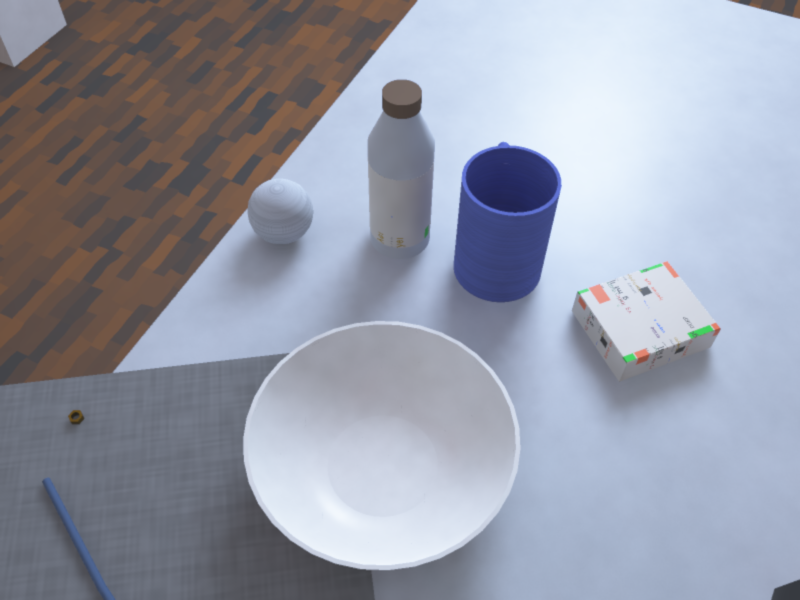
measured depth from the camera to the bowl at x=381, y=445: 603 mm
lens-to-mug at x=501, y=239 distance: 628 mm
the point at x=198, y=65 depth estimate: 2381 mm
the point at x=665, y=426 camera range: 621 mm
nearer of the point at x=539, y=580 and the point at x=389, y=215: the point at x=539, y=580
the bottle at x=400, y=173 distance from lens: 637 mm
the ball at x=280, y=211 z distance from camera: 685 mm
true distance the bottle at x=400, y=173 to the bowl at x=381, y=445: 209 mm
